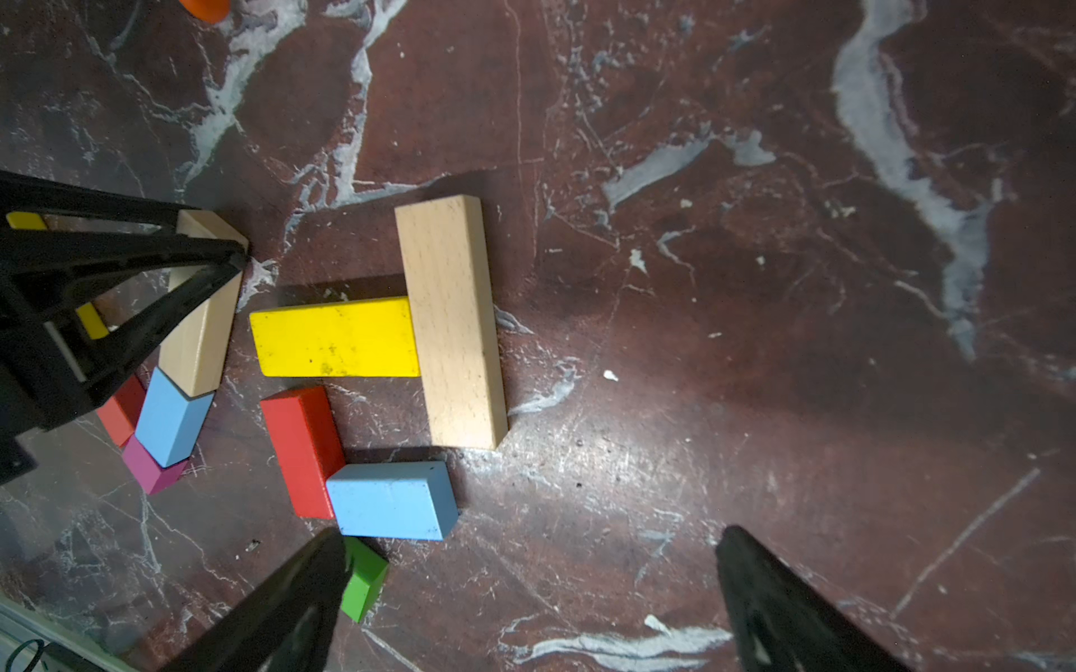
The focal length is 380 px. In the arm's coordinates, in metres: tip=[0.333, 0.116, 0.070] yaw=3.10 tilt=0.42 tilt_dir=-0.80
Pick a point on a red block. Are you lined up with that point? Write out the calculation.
Red block: at (297, 411)
Going straight down, the gripper lands at: (578, 439)
Offset right in the image: about -0.133 m
Offset up in the image: about -0.002 m
Image right, in the arm's axes = (cos(yaw), sin(yaw)) = (cos(3.10), sin(3.10)) = (-0.999, 0.042)
Image up, in the arm's axes = (-sin(yaw), cos(yaw)) = (-0.042, -0.999)
Move = offset right * image right + offset up * image up = -0.133 * (-0.999, 0.042) + (-0.002) * (-0.042, -0.999) = (0.133, -0.004) m
Target = tip + move = (0.333, 0.116) + (0.133, -0.004) = (0.466, 0.112) m
Length of the move = sqrt(0.133^2 + (-0.004)^2) = 0.133 m
Lined up (within 0.02 m)? 0.133 >= 0.02, so no
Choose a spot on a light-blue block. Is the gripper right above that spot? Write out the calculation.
Light-blue block: at (394, 500)
Going straight down, the gripper lands at: (578, 439)
Offset right in the image: about -0.082 m
Offset up in the image: about -0.034 m
Image right, in the arm's axes = (cos(yaw), sin(yaw)) = (cos(3.10), sin(3.10)) = (-0.999, 0.042)
Image up, in the arm's axes = (-sin(yaw), cos(yaw)) = (-0.042, -0.999)
Move = offset right * image right + offset up * image up = -0.082 * (-0.999, 0.042) + (-0.034) * (-0.042, -0.999) = (0.083, 0.031) m
Target = tip + move = (0.333, 0.116) + (0.083, 0.031) = (0.416, 0.147) m
Length of the move = sqrt(0.083^2 + 0.031^2) = 0.089 m
Lined up (within 0.02 m)? 0.089 >= 0.02, so no
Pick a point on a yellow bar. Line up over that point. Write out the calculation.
Yellow bar: at (353, 337)
Going straight down, the gripper lands at: (578, 439)
Offset right in the image: about -0.095 m
Offset up in the image: about 0.035 m
Image right, in the arm's axes = (cos(yaw), sin(yaw)) = (cos(3.10), sin(3.10)) = (-0.999, 0.042)
Image up, in the arm's axes = (-sin(yaw), cos(yaw)) = (-0.042, -0.999)
Move = offset right * image right + offset up * image up = -0.095 * (-0.999, 0.042) + 0.035 * (-0.042, -0.999) = (0.093, -0.039) m
Target = tip + move = (0.333, 0.116) + (0.093, -0.039) = (0.426, 0.077) m
Length of the move = sqrt(0.093^2 + (-0.039)^2) = 0.101 m
Lined up before the move (within 0.02 m)? 0.101 >= 0.02, so no
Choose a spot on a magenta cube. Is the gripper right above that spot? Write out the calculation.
Magenta cube: at (154, 479)
Going straight down, the gripper lands at: (578, 439)
Offset right in the image: about -0.267 m
Offset up in the image: about -0.062 m
Image right, in the arm's axes = (cos(yaw), sin(yaw)) = (cos(3.10), sin(3.10)) = (-0.999, 0.042)
Image up, in the arm's axes = (-sin(yaw), cos(yaw)) = (-0.042, -0.999)
Move = offset right * image right + offset up * image up = -0.267 * (-0.999, 0.042) + (-0.062) * (-0.042, -0.999) = (0.269, 0.051) m
Target = tip + move = (0.333, 0.116) + (0.269, 0.051) = (0.602, 0.167) m
Length of the move = sqrt(0.269^2 + 0.051^2) = 0.274 m
Lined up (within 0.02 m)? 0.274 >= 0.02, so no
